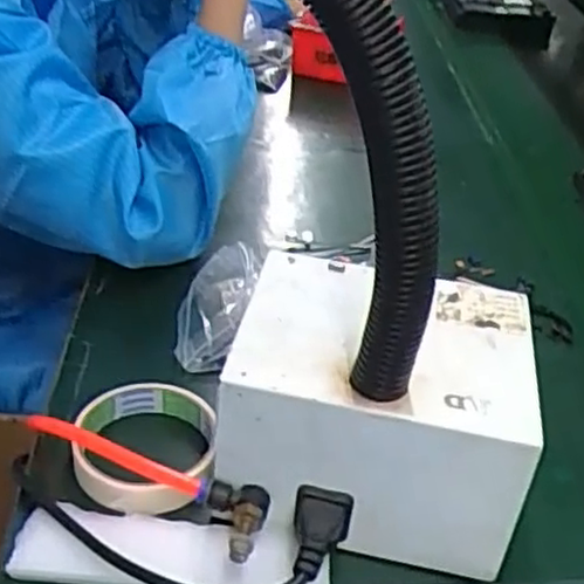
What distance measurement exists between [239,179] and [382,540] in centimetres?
43.6

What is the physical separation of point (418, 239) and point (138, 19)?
0.561 meters

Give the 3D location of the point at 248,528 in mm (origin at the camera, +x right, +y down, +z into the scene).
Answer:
(-22, 120, 418)

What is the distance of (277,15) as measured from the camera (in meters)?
1.135

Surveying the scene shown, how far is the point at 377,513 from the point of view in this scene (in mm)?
428

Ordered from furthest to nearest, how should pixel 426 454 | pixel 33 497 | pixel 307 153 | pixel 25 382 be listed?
pixel 307 153 > pixel 25 382 > pixel 33 497 > pixel 426 454

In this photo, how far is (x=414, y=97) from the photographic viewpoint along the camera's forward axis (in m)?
0.321

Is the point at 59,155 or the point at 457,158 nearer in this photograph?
the point at 59,155

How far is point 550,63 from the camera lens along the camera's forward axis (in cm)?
229.7

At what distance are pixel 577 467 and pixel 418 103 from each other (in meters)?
0.298

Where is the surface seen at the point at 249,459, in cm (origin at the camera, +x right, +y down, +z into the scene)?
(-2.2, 8.6, 42.1)

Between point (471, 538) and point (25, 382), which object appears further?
point (25, 382)

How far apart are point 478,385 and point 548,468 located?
128mm

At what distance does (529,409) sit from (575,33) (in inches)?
75.30

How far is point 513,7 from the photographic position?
134.1 cm

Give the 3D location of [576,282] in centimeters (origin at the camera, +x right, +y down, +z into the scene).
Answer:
(23.7, -0.8, 69.0)

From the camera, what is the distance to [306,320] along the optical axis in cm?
44.6

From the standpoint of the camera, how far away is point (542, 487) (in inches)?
19.54

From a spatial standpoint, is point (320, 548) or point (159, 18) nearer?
point (320, 548)

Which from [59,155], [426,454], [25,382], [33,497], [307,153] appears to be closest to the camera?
[426,454]

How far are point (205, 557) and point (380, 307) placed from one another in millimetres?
159

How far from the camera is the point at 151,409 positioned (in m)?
0.518

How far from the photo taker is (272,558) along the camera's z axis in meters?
0.439
